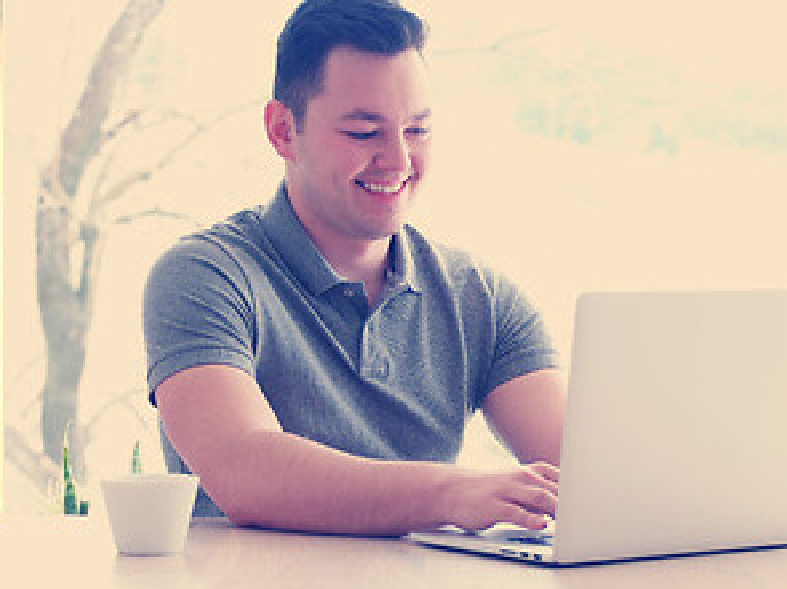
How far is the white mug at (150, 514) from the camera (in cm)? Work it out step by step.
Edges: (101, 490), (198, 490)
True size: about 9.8 cm
Size in the image = 198 - 101 = 97 px
Focal length: about 1490 px
Distance = focal length * true size / size in the image = 1490 * 9.8 / 97 = 150.5 cm
